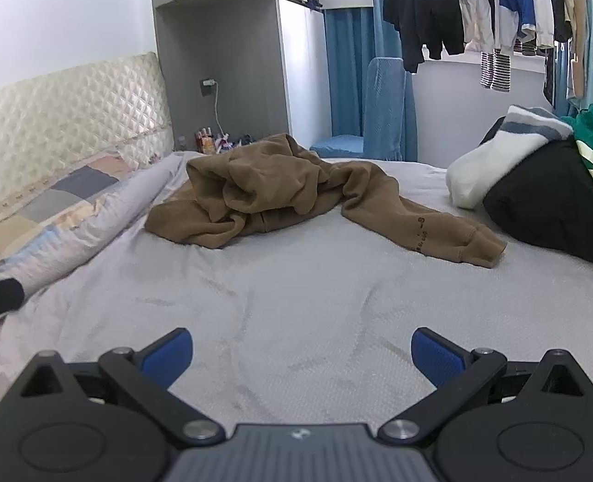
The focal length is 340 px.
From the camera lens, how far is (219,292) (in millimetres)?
581

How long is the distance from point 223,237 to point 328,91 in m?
2.076

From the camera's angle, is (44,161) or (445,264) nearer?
(445,264)

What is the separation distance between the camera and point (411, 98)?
227.8 cm

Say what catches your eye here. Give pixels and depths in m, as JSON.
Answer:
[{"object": "grey bed sheet", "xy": [320, 296], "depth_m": 0.532}, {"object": "crumpled brown sweatshirt", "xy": [260, 190], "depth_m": 0.722}]

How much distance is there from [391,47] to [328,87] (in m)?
0.571

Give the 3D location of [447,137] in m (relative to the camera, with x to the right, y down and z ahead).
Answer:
(1.187, -0.826, 2.435)

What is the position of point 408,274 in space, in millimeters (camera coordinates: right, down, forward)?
(183, 54, 536)

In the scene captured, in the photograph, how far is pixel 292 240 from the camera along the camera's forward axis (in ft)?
2.342

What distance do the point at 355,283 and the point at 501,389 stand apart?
474 mm

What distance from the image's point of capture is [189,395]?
38.2 centimetres

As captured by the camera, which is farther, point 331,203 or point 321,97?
point 321,97

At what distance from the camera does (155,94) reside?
1.396m

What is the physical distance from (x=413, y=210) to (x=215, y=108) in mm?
1574

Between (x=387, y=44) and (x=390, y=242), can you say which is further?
(x=387, y=44)

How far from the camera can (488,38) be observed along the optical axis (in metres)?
1.438

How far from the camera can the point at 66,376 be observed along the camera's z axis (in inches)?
2.60

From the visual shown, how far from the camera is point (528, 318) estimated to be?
394 millimetres
